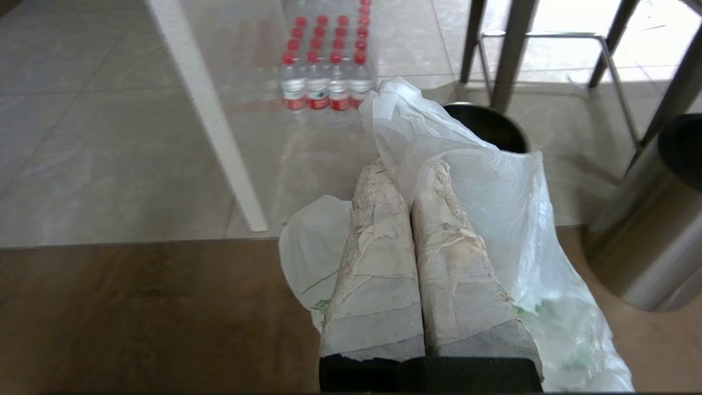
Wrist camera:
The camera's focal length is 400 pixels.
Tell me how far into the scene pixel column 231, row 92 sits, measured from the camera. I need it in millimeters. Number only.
728
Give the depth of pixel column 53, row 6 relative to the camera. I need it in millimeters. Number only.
1815
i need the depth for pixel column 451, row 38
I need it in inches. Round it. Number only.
56
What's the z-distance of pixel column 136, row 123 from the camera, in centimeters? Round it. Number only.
124
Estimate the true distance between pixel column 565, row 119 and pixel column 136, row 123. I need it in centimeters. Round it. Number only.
126
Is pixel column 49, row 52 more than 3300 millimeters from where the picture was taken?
No.
